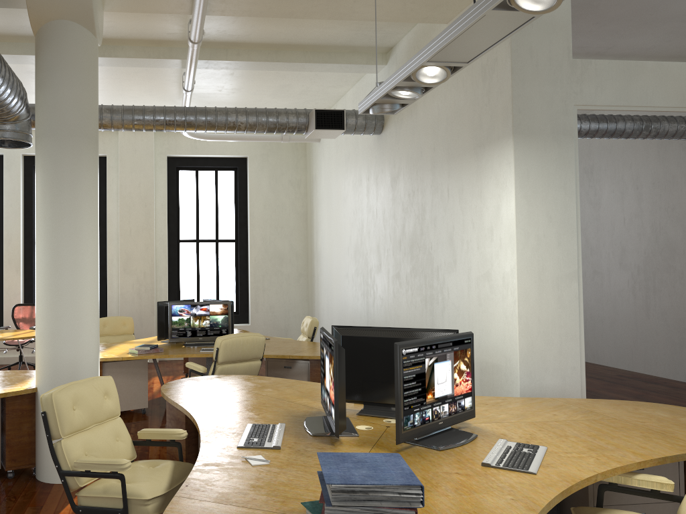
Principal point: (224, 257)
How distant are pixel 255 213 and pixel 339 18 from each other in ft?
19.8

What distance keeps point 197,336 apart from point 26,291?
514cm

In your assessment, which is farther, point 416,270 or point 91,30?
point 416,270

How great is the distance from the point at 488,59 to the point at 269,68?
306 cm

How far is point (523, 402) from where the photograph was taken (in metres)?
4.09

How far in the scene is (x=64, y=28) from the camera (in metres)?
4.80

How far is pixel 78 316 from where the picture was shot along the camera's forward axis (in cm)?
477

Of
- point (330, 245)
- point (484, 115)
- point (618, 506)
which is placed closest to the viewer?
point (618, 506)

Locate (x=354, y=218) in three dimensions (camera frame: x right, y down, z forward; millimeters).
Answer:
(1949, -576, 8879)

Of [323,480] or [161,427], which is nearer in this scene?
[323,480]

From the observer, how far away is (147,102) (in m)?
9.62

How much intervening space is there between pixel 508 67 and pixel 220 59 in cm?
353

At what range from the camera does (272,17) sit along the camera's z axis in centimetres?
577

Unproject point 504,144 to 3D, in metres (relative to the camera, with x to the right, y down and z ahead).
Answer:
(2.36, -0.95, 5.00)

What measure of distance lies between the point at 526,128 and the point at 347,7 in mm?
1973

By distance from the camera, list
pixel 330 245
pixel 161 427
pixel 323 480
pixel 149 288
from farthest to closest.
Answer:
1. pixel 149 288
2. pixel 330 245
3. pixel 161 427
4. pixel 323 480

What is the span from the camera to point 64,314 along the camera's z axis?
473 cm

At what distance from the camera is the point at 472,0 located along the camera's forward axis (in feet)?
17.9

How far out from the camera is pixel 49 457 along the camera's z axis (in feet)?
15.5

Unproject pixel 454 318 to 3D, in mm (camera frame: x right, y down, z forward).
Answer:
(2277, 606, 5877)

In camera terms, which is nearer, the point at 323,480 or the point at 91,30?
the point at 323,480

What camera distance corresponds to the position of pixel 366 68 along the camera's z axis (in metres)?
7.70

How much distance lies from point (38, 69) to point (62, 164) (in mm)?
828
